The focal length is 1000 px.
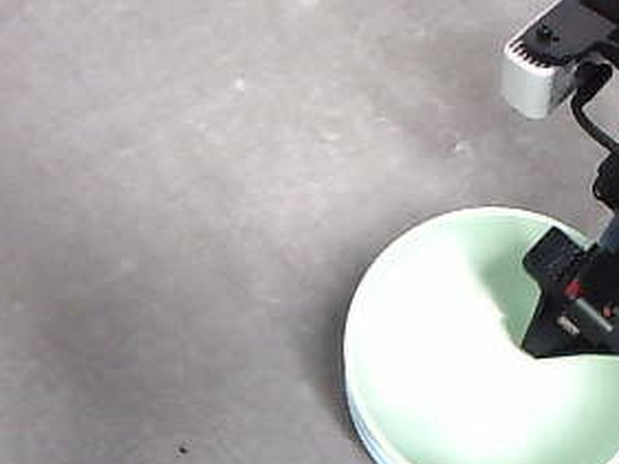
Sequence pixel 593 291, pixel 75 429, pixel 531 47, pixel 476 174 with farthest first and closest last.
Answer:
pixel 476 174
pixel 75 429
pixel 593 291
pixel 531 47

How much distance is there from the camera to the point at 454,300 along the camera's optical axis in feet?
1.63

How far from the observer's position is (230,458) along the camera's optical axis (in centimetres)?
48.4

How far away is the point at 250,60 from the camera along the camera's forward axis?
0.61 metres

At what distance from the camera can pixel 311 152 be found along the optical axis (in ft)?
1.89

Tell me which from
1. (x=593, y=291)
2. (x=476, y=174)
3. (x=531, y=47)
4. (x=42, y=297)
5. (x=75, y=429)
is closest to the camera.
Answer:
(x=531, y=47)

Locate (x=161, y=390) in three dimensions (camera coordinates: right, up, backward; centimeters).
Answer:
(-7.2, -7.9, -50.2)

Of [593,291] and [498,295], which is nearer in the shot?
[593,291]

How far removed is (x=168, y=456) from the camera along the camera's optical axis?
1.592 ft

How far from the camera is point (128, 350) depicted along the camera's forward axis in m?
0.51

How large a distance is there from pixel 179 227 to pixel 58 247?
0.203ft

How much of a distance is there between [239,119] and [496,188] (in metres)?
0.15

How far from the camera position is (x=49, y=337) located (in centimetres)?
51.8

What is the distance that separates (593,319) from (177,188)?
0.811 ft

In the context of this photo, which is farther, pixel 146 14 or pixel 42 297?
pixel 146 14

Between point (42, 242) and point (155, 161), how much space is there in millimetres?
75

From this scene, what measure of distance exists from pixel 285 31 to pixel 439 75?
0.10 metres

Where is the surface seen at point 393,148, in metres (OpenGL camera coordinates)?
(0.048, 0.048, -0.578)

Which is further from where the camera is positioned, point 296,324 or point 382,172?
point 382,172

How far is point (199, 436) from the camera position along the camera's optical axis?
490mm

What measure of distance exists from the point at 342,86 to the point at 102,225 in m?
0.16

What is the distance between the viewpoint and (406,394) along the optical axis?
18.83 inches

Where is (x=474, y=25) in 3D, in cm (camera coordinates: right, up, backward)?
(10.2, 12.8, -62.5)
